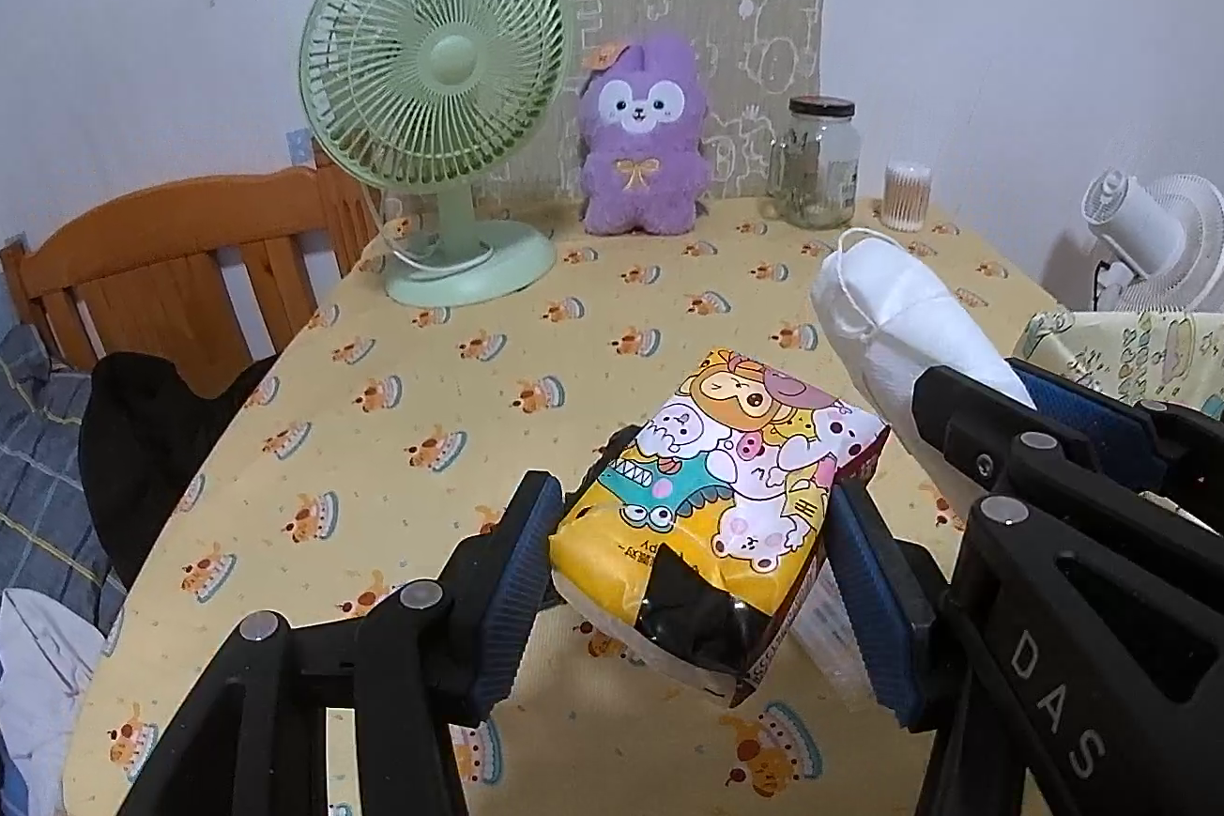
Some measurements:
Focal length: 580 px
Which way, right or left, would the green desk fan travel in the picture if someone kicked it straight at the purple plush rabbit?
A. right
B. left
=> A
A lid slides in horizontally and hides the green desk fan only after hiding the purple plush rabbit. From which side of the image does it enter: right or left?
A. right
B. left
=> A
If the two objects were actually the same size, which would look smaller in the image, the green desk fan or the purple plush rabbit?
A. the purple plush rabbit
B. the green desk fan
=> A
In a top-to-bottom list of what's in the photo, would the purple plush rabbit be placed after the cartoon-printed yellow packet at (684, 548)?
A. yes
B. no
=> B
